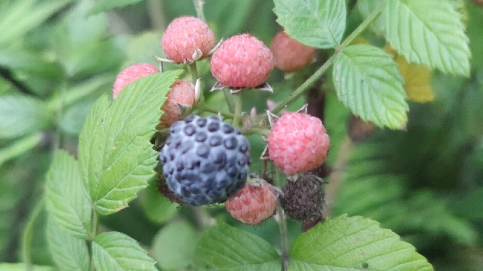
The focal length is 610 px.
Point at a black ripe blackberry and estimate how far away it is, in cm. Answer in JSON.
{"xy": [205, 160], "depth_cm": 9.0}
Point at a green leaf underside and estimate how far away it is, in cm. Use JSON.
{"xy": [123, 142], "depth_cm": 10.0}
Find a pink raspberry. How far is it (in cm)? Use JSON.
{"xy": [298, 143], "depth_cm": 9.7}
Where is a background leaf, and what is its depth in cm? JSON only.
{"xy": [356, 268], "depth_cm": 10.6}
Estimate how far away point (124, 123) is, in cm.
10.0
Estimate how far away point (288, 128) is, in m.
0.098
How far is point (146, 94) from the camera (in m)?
0.098
